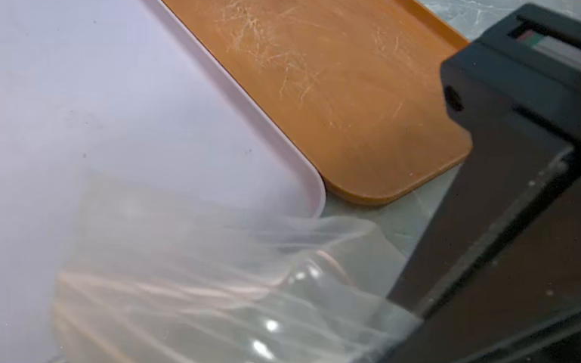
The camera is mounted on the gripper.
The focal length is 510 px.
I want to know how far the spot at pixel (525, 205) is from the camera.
Depth: 10.4 centimetres.

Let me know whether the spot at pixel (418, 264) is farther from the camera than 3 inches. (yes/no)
Yes.

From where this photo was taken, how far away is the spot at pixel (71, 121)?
It's roughly 32.0 centimetres from the lens.

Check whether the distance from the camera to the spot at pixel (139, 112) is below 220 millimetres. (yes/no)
No.

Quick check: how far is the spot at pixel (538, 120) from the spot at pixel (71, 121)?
It's about 28.4 centimetres.

